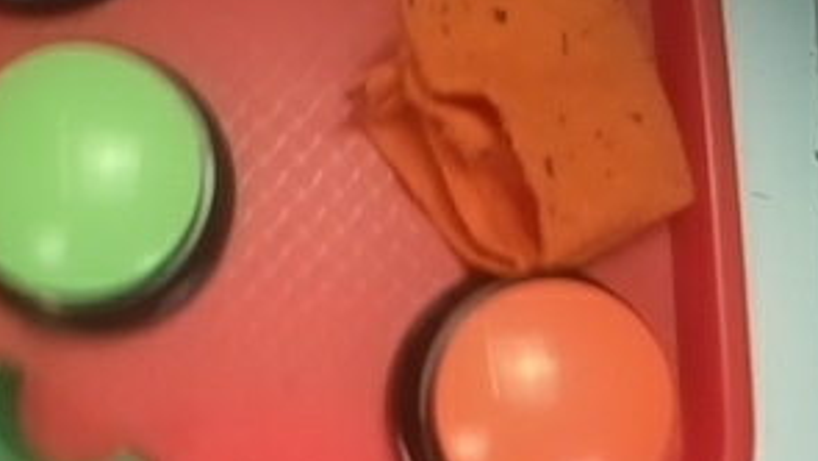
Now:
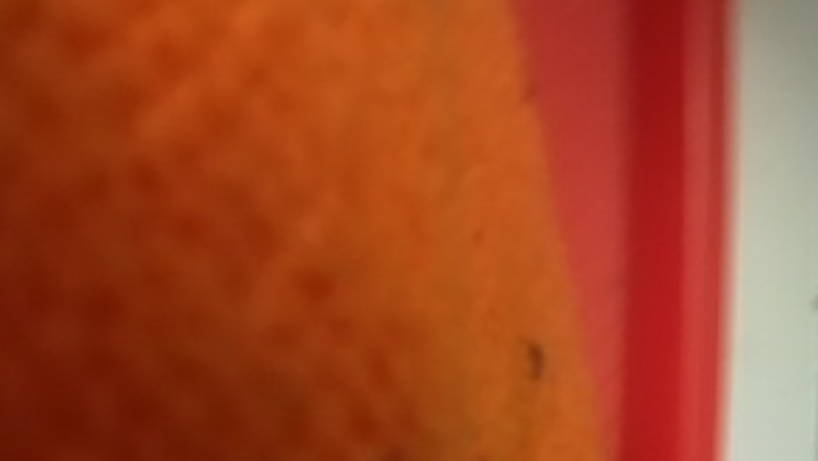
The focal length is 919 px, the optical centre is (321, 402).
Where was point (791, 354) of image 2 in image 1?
[802, 197]
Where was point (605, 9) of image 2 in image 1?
out of view
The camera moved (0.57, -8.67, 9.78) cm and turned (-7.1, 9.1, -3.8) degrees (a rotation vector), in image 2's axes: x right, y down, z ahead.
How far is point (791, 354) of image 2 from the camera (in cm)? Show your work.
In image 1: (802, 197)
Lens distortion: too large to triangulate
Depth ≈ 21.8 cm
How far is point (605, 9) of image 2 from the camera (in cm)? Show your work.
In image 1: out of view, so can't triangulate
Depth ≈ 18.1 cm
